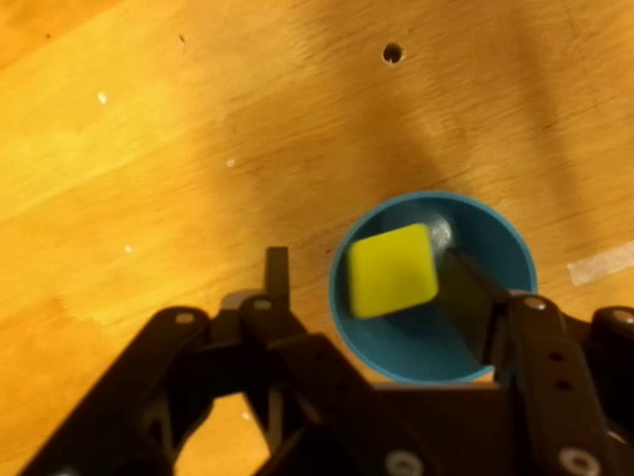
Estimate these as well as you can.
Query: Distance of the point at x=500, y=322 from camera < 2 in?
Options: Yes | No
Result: No
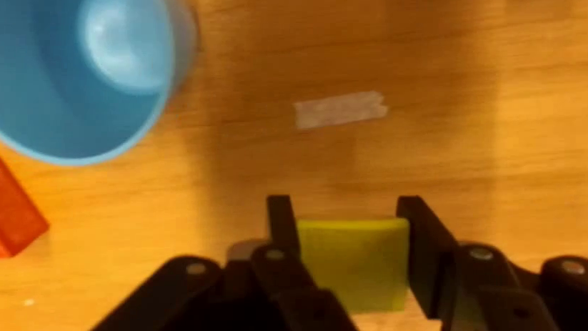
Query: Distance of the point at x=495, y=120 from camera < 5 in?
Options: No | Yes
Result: No
